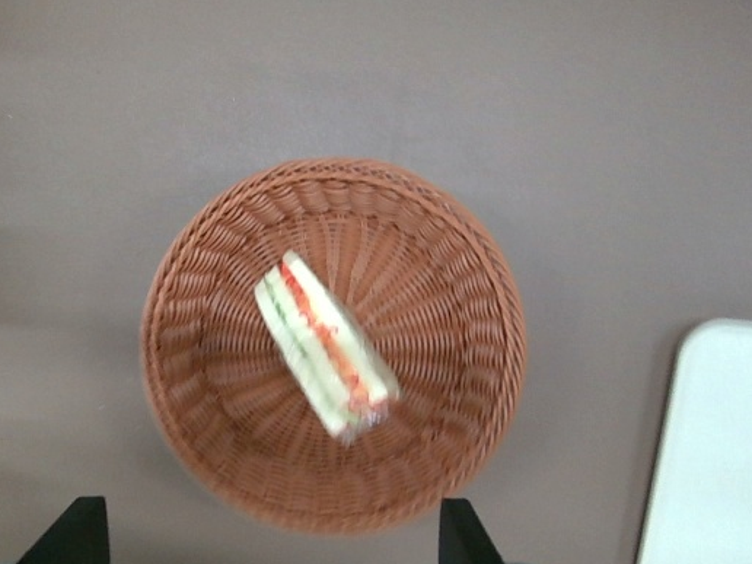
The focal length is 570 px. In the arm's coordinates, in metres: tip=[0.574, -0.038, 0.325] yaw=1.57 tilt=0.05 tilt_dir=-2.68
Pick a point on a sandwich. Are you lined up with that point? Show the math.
Sandwich: pixel (324, 347)
Where the gripper would land: (308, 364)
Gap right in the picture ≈ 0.011 m
Gap up in the picture ≈ 0.011 m
Picture right, in the arm's axes = (cos(yaw), sin(yaw)) = (cos(1.57), sin(1.57)) = (0.001, 1.000)
Picture up, in the arm's axes = (-sin(yaw), cos(yaw)) = (-1.000, 0.001)
Move = gap right × picture right + gap up × picture up = 0.011 × (0.001, 1.000) + 0.011 × (-1.000, 0.001) = (-0.011, 0.011) m
Target = tip + move = (0.574, -0.038) + (-0.011, 0.011) = (0.563, -0.027) m
Distance to move = √((-0.011)² + 0.011²) = 0.016 m
Lined up (within 0.02 m)? 0.016 < 0.02, so yes
